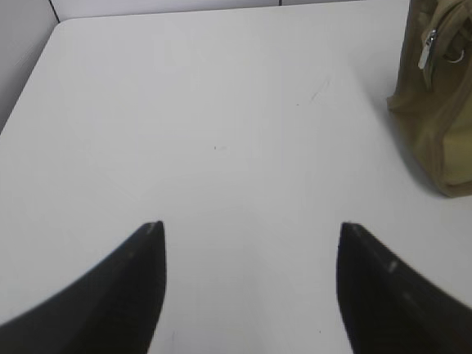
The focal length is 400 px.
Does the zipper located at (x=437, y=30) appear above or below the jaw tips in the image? above
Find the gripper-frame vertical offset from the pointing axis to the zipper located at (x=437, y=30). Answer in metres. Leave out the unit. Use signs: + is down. -0.037
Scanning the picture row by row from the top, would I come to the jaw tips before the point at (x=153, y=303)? yes
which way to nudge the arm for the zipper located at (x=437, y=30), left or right right
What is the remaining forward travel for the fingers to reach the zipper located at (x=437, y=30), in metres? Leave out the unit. 0.277
